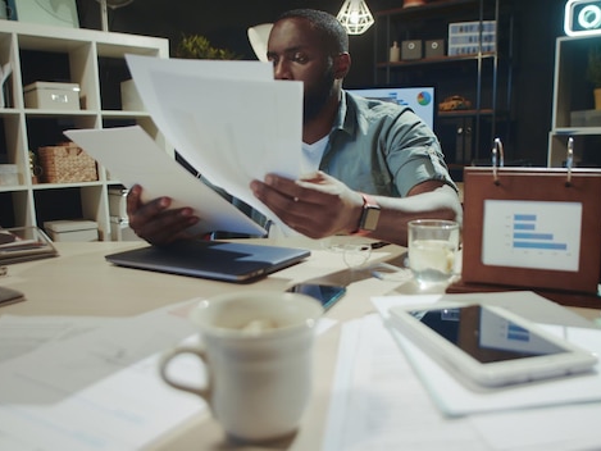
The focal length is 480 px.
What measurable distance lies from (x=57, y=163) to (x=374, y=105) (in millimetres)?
1918

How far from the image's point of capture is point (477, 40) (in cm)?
336

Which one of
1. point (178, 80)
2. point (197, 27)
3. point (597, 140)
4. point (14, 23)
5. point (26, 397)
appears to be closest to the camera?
point (26, 397)

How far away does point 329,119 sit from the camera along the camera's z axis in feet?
5.58

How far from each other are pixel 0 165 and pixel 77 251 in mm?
1724

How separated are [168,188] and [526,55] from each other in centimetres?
348

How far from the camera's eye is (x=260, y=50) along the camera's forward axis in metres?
3.10

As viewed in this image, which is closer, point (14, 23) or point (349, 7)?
point (14, 23)

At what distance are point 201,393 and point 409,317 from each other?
0.96 feet

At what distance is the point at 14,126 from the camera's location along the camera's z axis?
264cm

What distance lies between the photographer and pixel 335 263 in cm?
102

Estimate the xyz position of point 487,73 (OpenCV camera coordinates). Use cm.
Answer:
(147, -119, 367)

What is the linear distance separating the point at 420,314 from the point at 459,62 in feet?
11.2

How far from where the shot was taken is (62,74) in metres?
3.07

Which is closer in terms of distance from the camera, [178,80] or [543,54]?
[178,80]

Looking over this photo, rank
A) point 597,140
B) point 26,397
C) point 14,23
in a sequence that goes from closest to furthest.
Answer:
1. point 26,397
2. point 14,23
3. point 597,140

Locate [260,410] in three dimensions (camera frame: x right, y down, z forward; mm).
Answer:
(-31, 145, 380)

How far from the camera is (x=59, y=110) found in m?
2.66

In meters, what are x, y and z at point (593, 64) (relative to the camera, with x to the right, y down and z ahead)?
(1.79, -0.98, 2.83)

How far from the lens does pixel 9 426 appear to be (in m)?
0.43

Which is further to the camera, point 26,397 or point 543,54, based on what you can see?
point 543,54

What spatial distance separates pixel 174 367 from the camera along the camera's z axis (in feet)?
1.69

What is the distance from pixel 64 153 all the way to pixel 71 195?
1.68 feet
